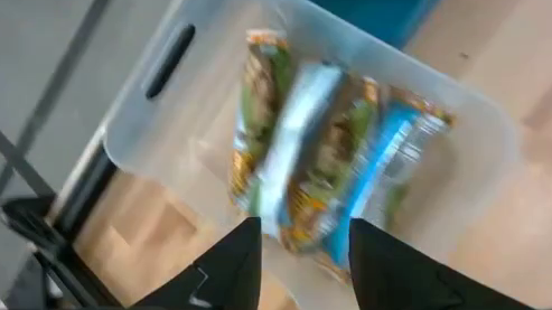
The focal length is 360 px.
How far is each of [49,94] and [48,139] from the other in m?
0.193

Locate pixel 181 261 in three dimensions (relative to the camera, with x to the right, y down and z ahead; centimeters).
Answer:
(-7.8, 8.8, 29.5)

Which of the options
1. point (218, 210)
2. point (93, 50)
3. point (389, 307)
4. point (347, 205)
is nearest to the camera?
point (389, 307)

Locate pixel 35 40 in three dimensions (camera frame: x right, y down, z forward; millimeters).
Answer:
(-1062, -503, 1593)

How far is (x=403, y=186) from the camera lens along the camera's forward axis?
22.2cm

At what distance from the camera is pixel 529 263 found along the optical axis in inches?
8.49

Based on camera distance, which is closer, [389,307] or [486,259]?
[389,307]

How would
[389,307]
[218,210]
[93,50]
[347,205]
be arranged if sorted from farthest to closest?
[93,50], [218,210], [347,205], [389,307]

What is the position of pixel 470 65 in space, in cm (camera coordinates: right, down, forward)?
(12.5, -5.7, 23.5)

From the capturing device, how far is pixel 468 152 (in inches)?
9.10

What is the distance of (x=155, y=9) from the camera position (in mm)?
1385

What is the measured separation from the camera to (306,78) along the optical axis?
0.795 ft

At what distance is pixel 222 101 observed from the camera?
11.45 inches

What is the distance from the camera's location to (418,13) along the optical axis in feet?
0.812

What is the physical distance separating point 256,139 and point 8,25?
195.4cm

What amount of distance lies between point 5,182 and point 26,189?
0.143 meters

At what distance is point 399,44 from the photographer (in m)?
0.248

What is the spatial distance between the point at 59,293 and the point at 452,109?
35.4 centimetres

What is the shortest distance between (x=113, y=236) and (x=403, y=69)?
0.904ft

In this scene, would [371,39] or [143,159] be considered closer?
[371,39]

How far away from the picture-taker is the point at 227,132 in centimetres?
28.7

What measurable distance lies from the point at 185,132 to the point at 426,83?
0.610 feet

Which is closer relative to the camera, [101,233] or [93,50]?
[101,233]
